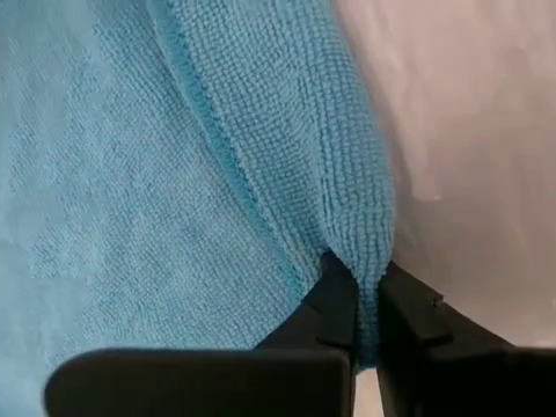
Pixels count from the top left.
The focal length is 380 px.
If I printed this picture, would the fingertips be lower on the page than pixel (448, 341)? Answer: No.
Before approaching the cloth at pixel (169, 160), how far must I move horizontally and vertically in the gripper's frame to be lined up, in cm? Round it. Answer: You'd move 7 centimeters left and 3 centimeters up.
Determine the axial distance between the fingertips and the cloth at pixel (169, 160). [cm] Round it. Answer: Estimated 3 centimeters.
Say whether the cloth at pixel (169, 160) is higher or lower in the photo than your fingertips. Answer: The cloth at pixel (169, 160) is higher in the photo.
